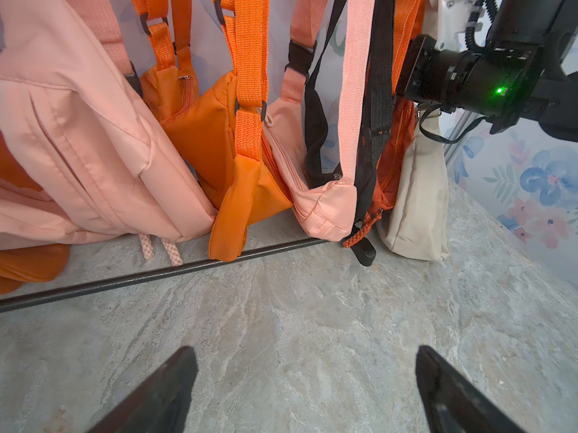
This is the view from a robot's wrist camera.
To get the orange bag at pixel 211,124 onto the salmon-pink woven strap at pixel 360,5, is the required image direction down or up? Up.
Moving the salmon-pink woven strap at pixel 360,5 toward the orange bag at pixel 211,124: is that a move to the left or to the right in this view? Left.
